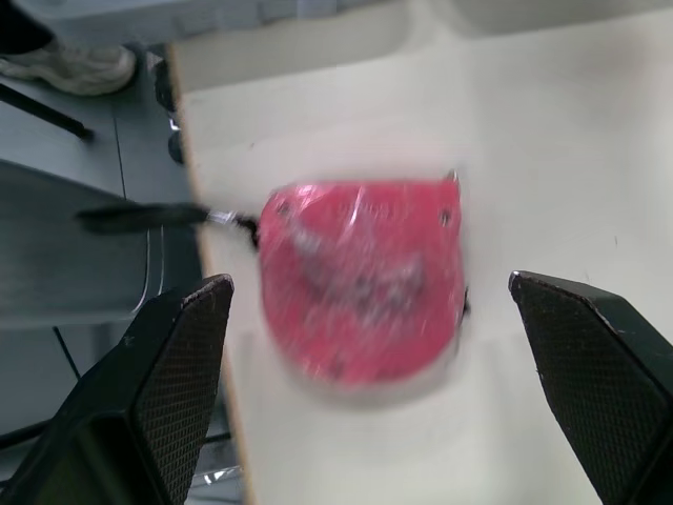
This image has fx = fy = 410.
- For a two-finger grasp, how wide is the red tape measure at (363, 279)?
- around 0.057 meters
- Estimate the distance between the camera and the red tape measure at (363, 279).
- around 0.110 meters
